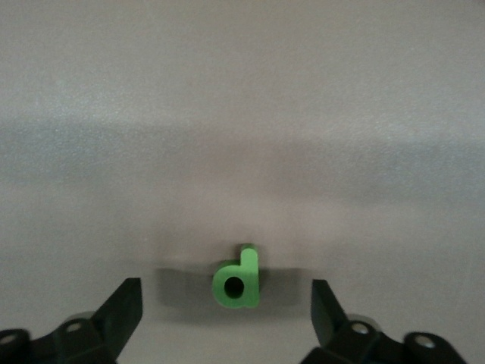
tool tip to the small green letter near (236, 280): 0.6 in
